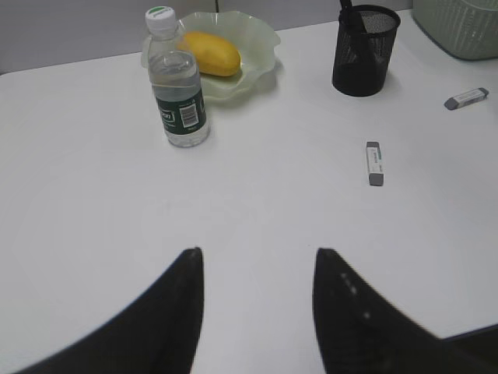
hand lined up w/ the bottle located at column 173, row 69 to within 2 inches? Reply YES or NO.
NO
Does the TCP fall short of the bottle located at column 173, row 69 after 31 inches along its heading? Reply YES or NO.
NO
